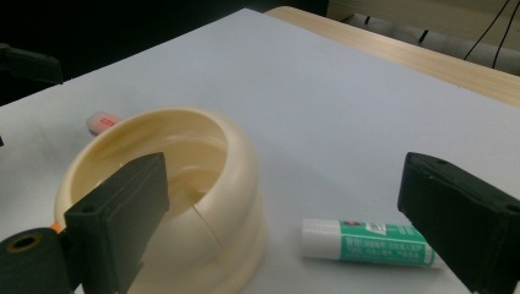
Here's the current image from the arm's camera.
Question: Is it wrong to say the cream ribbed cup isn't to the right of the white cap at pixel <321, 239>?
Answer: no

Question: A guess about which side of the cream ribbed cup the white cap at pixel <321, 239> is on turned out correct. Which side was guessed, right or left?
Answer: right

